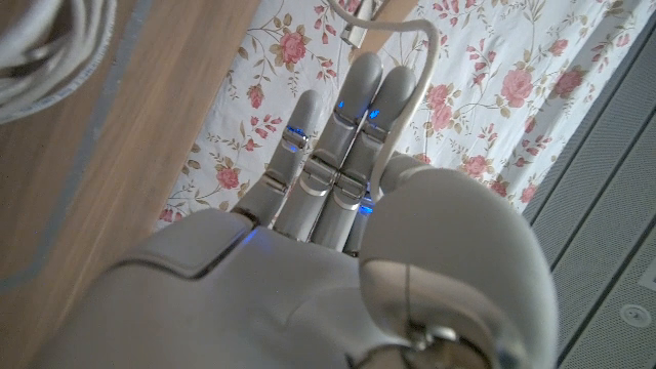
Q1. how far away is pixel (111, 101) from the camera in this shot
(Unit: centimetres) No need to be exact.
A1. 24 centimetres

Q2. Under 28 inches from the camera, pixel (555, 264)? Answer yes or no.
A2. no

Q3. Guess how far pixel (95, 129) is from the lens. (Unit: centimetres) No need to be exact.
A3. 23 centimetres

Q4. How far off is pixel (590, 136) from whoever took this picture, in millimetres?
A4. 1165 millimetres

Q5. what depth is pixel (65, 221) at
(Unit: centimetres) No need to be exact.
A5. 25 centimetres

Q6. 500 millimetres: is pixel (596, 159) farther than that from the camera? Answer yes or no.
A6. yes

